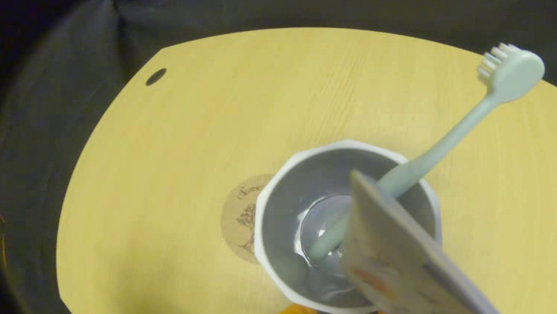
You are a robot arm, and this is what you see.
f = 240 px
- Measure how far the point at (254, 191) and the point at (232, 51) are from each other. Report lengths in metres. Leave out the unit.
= 0.335
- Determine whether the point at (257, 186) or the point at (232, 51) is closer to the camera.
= point at (257, 186)
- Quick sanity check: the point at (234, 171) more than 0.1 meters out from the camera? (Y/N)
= Y
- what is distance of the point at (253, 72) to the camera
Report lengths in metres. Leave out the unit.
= 0.354
